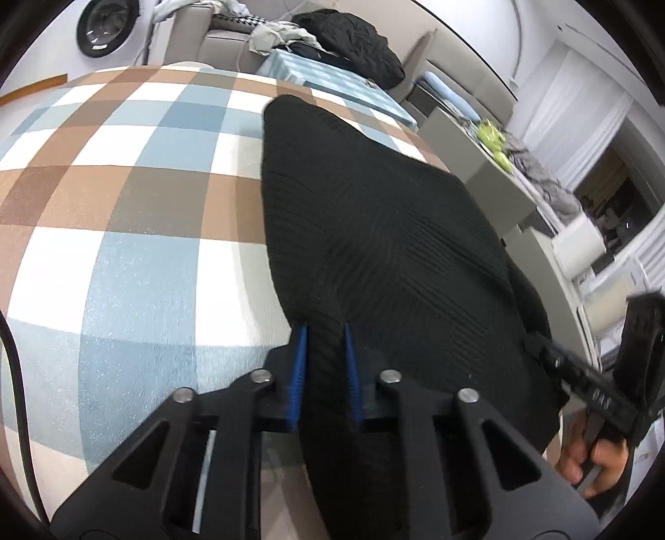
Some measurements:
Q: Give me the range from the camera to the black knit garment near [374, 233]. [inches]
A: roughly 7.2 in
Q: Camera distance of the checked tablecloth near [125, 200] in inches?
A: roughly 5.6 in
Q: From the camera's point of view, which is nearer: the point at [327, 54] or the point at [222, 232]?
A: the point at [222, 232]
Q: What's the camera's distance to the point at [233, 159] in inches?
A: roughly 8.3 in
